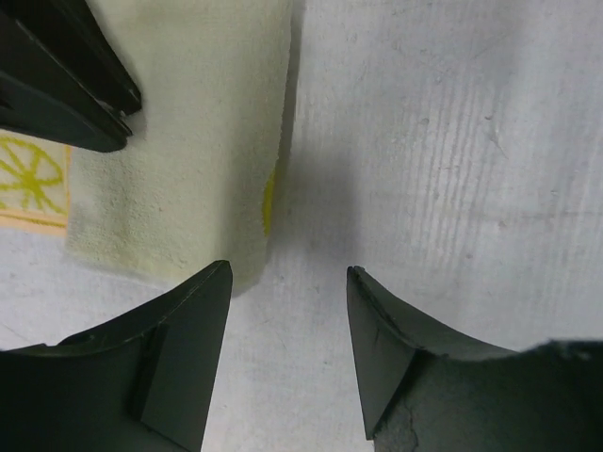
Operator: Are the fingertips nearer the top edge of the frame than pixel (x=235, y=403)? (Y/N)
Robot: Y
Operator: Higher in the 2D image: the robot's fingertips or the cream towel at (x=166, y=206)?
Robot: the cream towel at (x=166, y=206)
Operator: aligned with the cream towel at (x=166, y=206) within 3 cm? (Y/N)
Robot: N
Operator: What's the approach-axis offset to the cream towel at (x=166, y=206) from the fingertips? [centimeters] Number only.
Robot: 4.1
